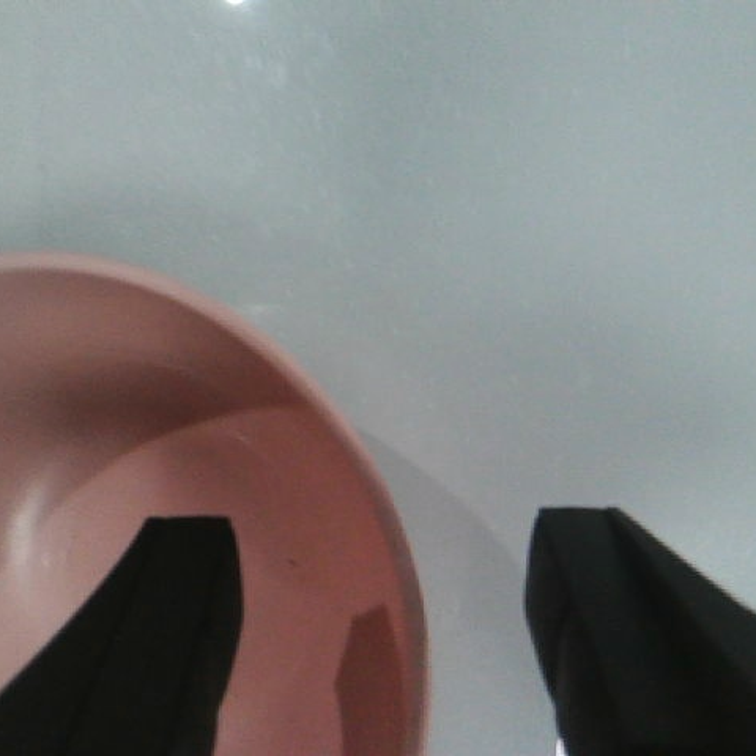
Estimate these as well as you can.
**Question:** Relative to the hand, does the pink bowl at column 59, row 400 fall on the left or right?
**Answer:** left

**Question:** How far must the jaws travel forward to reach the level of the pink bowl? Roughly is fine.
**Answer:** 61 millimetres

